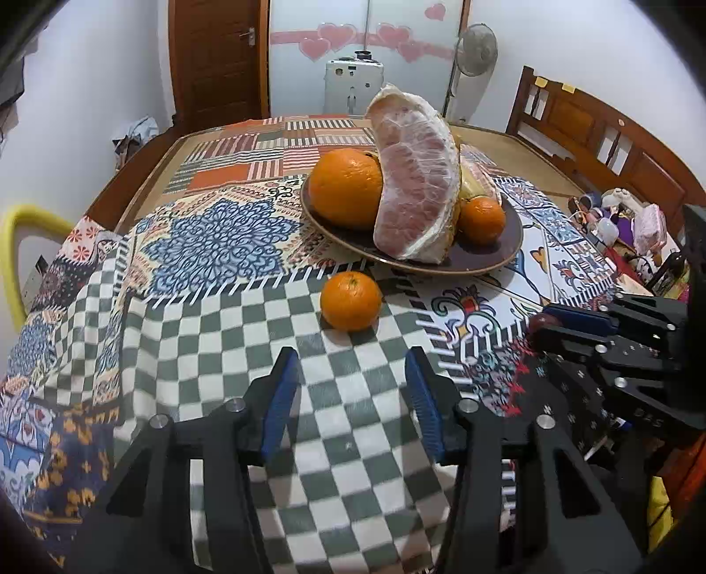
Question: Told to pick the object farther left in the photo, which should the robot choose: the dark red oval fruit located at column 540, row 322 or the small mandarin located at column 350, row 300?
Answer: the small mandarin

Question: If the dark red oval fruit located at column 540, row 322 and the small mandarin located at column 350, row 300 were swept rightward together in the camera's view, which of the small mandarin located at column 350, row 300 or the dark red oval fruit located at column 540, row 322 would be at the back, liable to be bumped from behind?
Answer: the small mandarin

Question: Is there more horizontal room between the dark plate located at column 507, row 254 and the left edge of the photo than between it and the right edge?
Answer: yes

